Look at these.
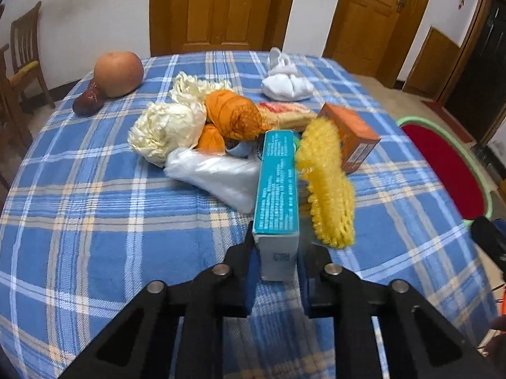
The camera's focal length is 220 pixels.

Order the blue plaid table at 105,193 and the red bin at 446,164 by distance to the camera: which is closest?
Going with the blue plaid table.
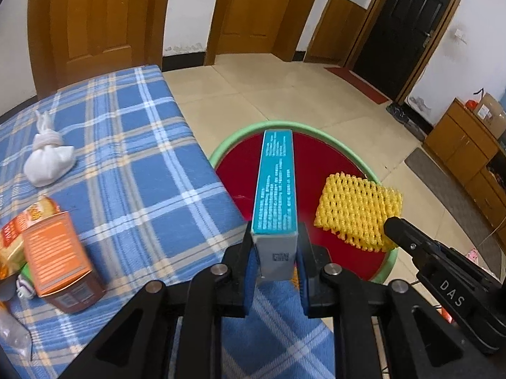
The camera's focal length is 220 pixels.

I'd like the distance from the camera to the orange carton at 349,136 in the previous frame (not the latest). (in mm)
It's roughly 168 mm from the lens.
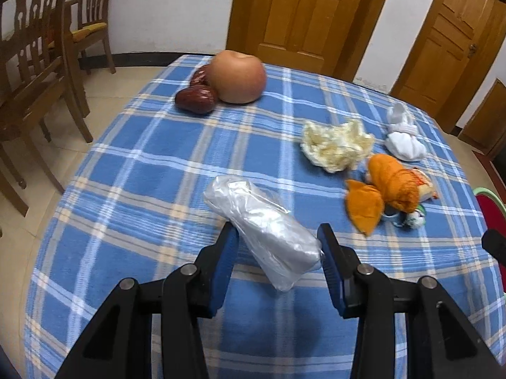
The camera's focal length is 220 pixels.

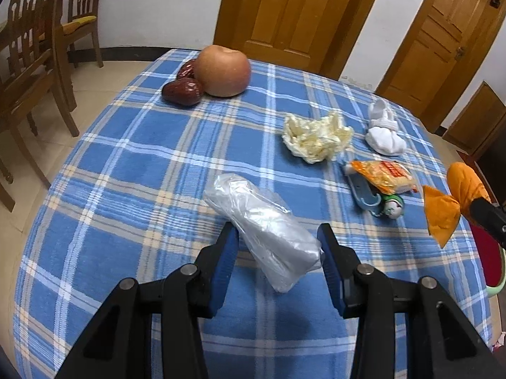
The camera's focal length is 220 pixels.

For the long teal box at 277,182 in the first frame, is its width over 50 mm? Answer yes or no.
No.
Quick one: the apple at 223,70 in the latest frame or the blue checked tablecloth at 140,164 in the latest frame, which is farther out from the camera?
The farther one is the apple.
